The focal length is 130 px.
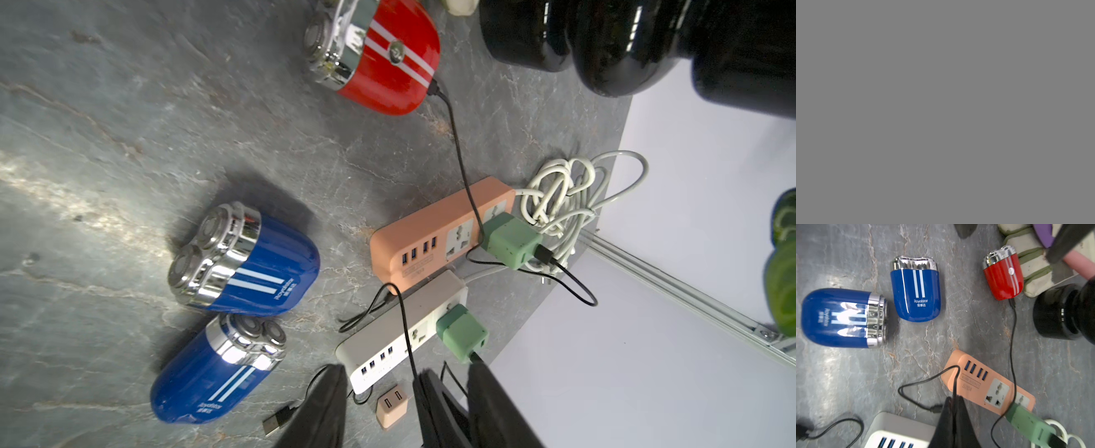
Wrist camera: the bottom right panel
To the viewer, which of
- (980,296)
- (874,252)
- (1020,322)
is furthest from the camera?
(1020,322)

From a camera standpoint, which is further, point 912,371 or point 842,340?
point 912,371

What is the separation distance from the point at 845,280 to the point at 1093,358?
0.526 metres

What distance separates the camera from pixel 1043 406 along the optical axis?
10.46 inches

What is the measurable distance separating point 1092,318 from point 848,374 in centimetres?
31.2

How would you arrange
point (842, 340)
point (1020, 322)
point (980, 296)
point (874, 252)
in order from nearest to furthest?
point (842, 340), point (874, 252), point (980, 296), point (1020, 322)

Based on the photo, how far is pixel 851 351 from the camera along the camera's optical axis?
16.0cm

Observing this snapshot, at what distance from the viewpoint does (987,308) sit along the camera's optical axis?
210 millimetres

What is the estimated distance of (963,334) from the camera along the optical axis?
0.200 metres

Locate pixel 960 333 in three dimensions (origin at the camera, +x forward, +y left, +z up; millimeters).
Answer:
(199, -23, 4)

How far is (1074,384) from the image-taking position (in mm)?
294

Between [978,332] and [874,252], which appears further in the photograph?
[978,332]

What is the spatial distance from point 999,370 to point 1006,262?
16.0 cm

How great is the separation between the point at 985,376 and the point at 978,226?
212 millimetres

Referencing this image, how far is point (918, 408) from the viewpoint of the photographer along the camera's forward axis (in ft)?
0.619

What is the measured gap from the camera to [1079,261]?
0.737 feet

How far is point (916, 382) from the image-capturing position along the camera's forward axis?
18.5cm

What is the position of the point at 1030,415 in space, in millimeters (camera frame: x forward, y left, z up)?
(168, -111, -96)

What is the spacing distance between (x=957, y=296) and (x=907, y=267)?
0.263 feet

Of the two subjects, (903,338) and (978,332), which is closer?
(903,338)

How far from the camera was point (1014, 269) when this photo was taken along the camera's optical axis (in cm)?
18.1

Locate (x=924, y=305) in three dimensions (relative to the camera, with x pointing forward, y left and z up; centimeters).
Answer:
(15.1, 2.4, 3.3)

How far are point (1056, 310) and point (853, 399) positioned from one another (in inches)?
12.31
